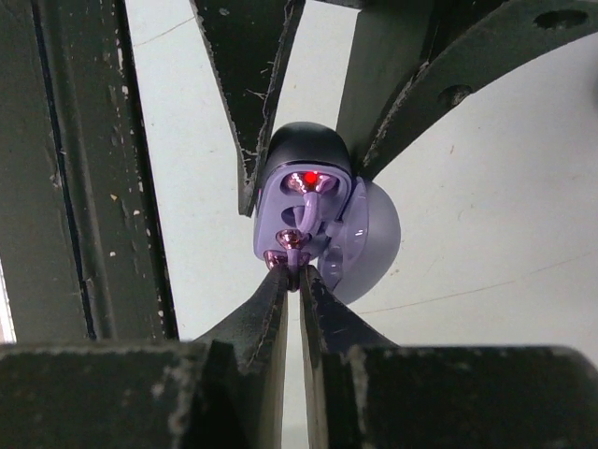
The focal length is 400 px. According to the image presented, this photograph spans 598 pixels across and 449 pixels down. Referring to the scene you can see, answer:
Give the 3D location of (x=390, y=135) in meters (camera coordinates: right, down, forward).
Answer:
(0.026, -0.025, 0.115)

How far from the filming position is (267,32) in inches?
3.28

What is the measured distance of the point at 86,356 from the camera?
33mm

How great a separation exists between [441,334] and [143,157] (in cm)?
28.5

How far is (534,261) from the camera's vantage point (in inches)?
13.38

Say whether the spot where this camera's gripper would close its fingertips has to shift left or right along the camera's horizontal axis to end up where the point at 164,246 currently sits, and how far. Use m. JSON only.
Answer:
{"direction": "left", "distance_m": 0.106}

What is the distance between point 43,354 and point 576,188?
398 mm

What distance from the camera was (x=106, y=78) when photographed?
0.310 meters

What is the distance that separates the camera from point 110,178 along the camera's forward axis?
315 mm

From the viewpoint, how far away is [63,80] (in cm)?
30.7

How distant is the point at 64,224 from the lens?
1.027 ft

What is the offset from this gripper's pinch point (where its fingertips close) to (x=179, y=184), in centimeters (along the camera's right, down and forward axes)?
(-9.3, -5.0, 17.1)

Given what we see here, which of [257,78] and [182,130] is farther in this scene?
[182,130]

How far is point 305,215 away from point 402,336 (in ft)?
0.821

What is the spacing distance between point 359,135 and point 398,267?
0.225 m

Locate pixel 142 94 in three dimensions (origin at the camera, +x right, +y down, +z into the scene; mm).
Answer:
(-124, -103, 314)

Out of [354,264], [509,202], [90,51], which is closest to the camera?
[354,264]

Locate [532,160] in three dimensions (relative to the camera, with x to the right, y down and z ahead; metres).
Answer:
(0.193, -0.053, 0.333)

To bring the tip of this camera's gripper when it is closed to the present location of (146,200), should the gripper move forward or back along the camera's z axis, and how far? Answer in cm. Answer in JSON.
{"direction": "forward", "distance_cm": 17.0}

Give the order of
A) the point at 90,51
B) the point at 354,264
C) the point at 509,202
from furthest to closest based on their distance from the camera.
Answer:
1. the point at 509,202
2. the point at 90,51
3. the point at 354,264

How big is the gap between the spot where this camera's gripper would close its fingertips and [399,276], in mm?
206

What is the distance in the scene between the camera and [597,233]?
1.118 feet

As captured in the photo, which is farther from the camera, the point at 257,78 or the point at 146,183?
the point at 146,183

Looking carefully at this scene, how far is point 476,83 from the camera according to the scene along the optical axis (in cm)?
9.6

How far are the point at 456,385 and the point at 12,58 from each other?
1.254 feet

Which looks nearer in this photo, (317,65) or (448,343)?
(317,65)
